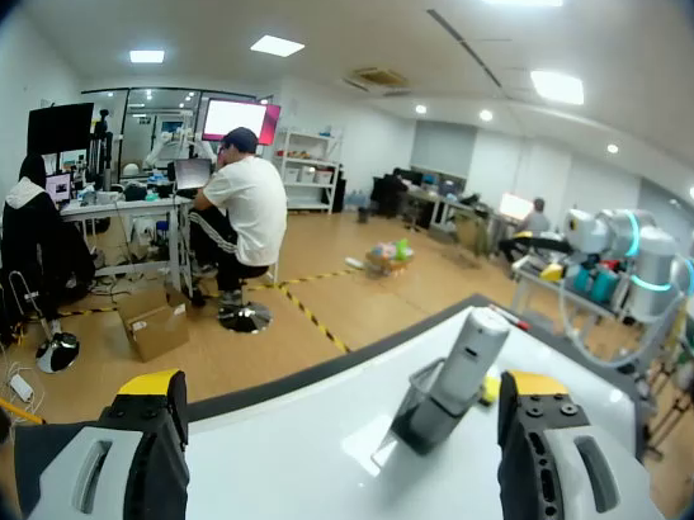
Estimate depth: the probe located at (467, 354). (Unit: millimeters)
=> around 235 mm
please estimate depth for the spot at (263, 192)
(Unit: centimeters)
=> around 132.4 cm
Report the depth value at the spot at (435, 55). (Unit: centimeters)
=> around 234.3 cm
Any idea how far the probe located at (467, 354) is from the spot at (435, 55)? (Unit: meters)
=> around 3.391 m
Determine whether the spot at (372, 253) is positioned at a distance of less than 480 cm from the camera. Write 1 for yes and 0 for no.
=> 1
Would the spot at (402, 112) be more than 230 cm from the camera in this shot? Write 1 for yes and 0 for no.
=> 1
